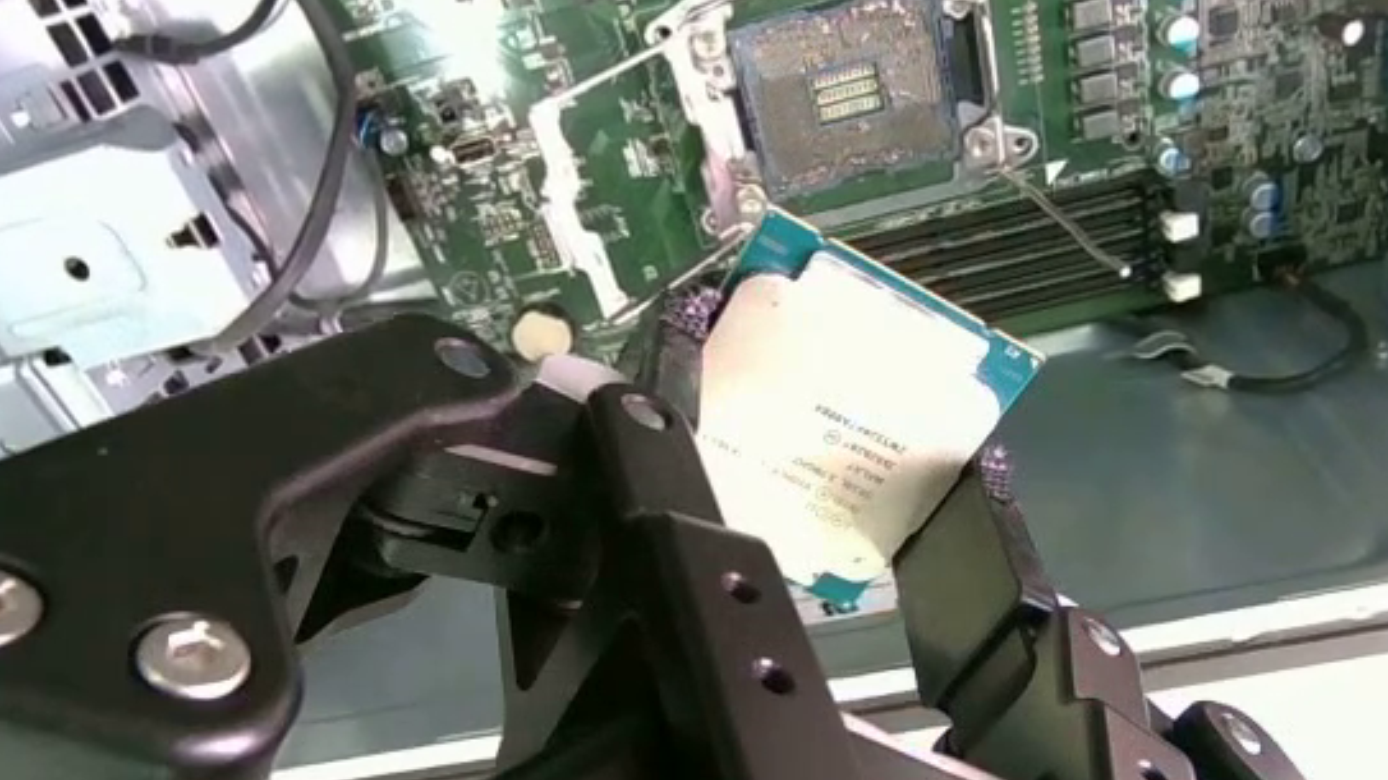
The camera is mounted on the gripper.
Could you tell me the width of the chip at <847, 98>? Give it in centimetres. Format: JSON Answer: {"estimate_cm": 6}
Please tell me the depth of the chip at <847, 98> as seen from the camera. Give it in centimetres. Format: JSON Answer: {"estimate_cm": 29}
